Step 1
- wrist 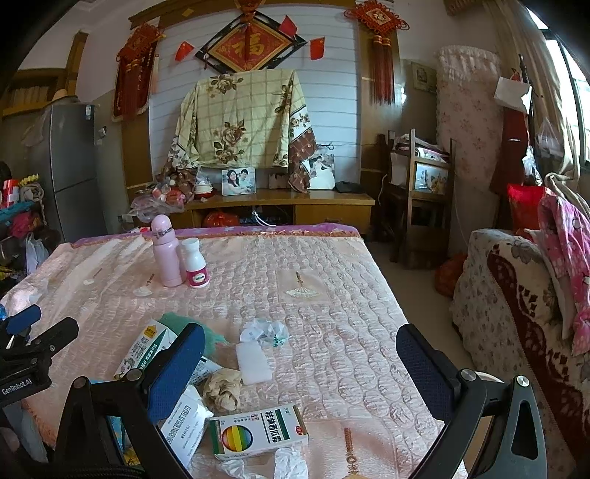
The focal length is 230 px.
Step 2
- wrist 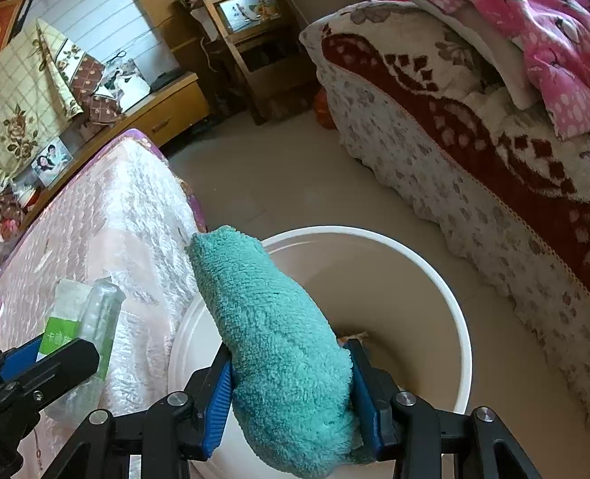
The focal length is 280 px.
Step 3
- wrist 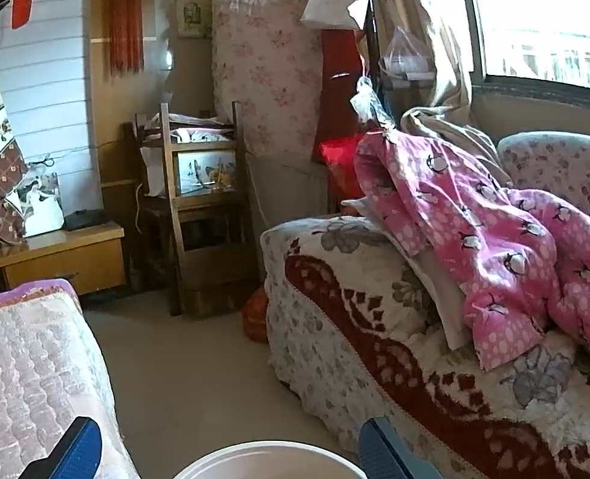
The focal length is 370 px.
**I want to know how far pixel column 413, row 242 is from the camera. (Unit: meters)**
About 0.665 m

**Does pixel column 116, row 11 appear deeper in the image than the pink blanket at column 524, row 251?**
Yes

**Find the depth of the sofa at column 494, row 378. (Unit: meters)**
About 0.497 m

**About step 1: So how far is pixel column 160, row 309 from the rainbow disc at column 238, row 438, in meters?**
About 0.326 m

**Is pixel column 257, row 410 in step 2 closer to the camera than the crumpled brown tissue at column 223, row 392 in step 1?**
Yes

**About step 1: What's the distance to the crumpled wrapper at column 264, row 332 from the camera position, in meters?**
About 0.328 m

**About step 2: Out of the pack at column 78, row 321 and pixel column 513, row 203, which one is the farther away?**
Pixel column 513, row 203

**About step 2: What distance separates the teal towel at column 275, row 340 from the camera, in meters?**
About 0.089 m

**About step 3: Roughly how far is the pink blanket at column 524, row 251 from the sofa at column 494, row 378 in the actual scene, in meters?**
About 0.229 m

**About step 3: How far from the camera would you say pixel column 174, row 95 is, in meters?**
About 1.792 m

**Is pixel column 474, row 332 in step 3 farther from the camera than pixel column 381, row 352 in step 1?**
Yes

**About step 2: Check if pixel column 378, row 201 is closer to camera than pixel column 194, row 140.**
Yes

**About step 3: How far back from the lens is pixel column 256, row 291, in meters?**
About 1.475 m

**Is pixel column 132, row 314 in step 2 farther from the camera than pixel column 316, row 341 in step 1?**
No

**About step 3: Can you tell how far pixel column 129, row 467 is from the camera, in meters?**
About 0.288 m

